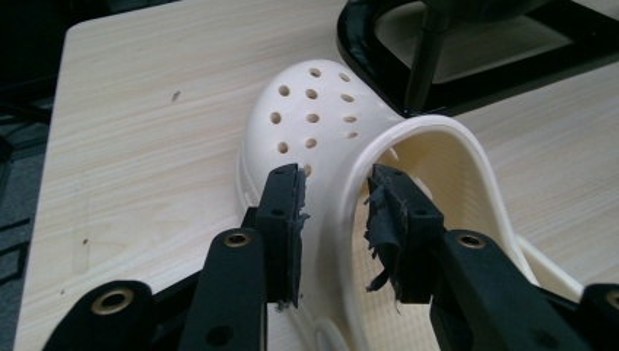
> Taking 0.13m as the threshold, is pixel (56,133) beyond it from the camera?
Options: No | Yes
Yes
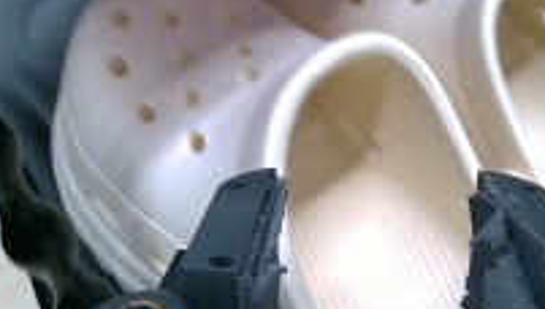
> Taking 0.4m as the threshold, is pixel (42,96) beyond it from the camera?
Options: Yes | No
No
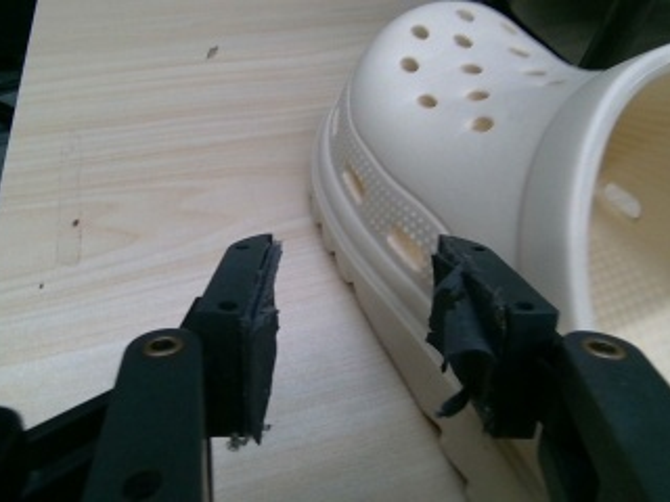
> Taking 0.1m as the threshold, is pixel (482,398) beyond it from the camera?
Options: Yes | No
No
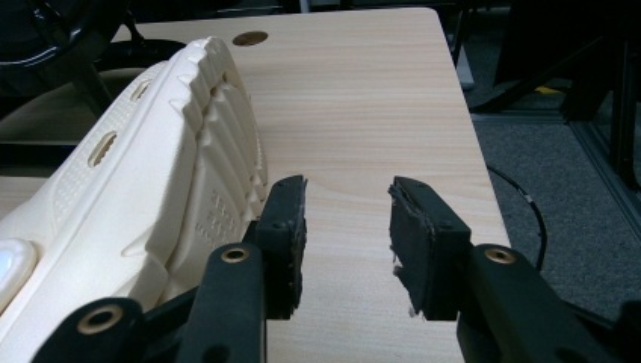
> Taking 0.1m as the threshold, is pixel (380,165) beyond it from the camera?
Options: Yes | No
Yes
